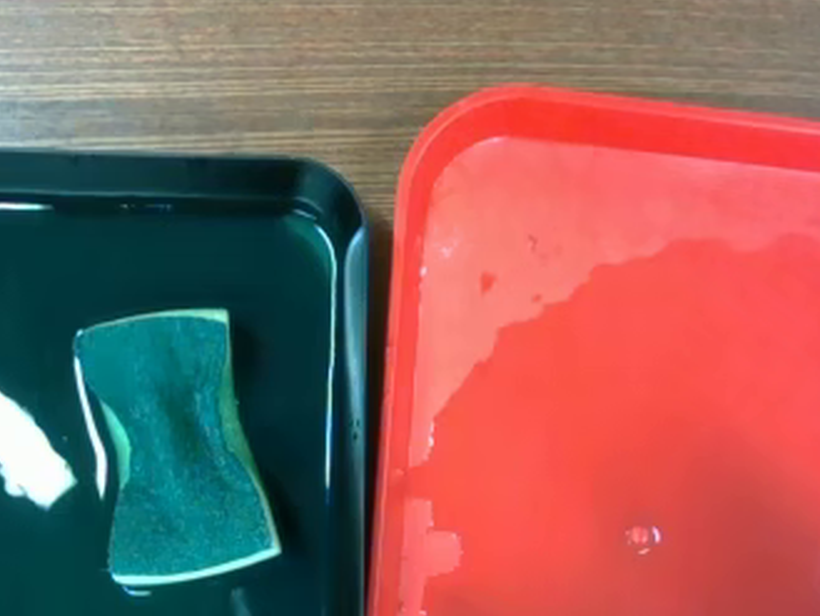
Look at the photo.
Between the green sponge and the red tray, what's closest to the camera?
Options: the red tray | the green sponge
the green sponge

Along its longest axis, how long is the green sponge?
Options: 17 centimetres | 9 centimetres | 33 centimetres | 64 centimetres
9 centimetres

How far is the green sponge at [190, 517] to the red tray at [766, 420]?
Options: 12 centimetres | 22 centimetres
22 centimetres

